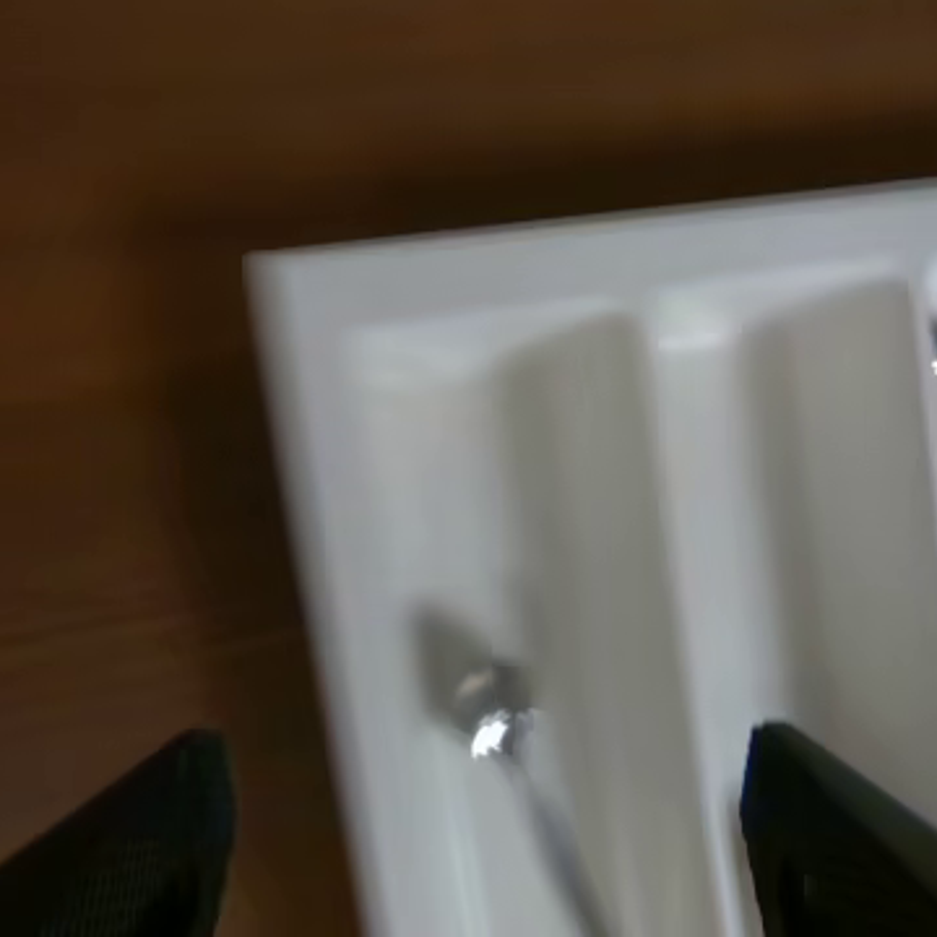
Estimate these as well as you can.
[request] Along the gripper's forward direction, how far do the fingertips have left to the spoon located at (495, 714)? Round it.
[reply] 13 cm.
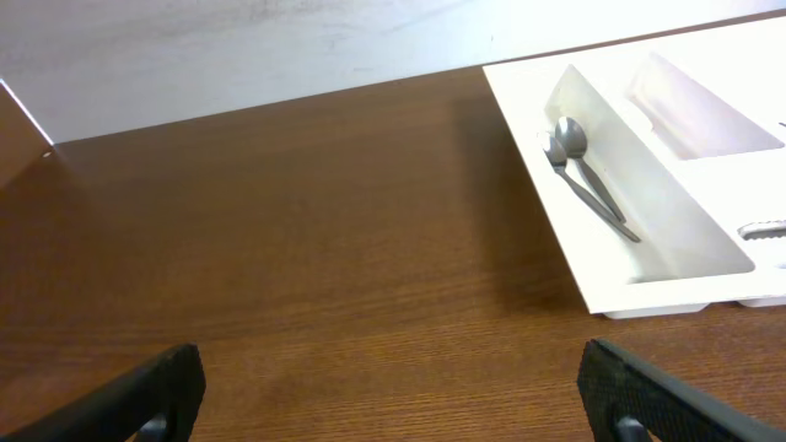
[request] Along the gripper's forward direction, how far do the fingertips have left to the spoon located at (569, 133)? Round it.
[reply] 30 cm.
